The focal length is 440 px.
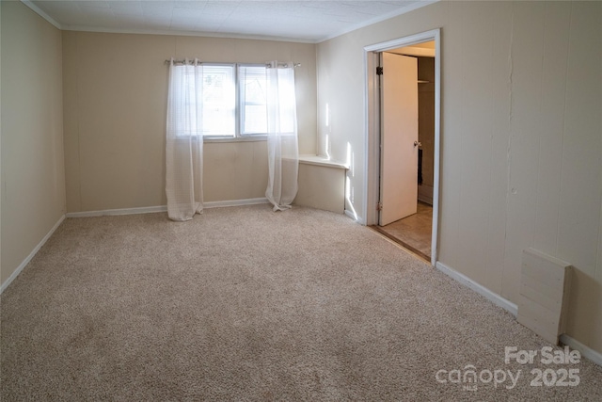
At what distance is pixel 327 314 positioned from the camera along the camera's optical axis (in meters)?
2.94

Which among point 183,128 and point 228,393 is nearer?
point 228,393

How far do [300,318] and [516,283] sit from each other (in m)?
1.43

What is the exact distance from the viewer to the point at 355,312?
2.98 m

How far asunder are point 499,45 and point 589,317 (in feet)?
5.79

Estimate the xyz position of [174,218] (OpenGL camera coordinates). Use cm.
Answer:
(-153, -22, -539)

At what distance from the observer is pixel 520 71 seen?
2.79 metres

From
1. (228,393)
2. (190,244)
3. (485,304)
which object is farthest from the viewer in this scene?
(190,244)

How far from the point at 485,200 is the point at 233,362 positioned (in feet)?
6.71

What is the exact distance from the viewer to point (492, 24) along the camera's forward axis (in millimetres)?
2988

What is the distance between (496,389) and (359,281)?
1.44 meters

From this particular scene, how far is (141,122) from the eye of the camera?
5562mm

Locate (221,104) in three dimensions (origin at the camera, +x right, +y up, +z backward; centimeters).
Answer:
(-104, 126, -582)

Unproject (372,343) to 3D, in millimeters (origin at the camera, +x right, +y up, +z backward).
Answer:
(418, -825, -2584)

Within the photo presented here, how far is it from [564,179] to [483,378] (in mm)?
1199

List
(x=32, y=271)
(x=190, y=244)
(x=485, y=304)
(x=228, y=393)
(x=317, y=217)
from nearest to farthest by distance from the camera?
1. (x=228, y=393)
2. (x=485, y=304)
3. (x=32, y=271)
4. (x=190, y=244)
5. (x=317, y=217)

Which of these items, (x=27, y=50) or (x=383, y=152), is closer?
(x=27, y=50)

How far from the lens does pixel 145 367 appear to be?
7.68 feet

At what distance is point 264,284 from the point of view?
3445 millimetres

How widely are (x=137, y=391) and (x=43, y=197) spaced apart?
10.1ft

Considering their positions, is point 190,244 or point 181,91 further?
point 181,91

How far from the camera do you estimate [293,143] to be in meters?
5.94

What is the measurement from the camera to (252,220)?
17.6 feet
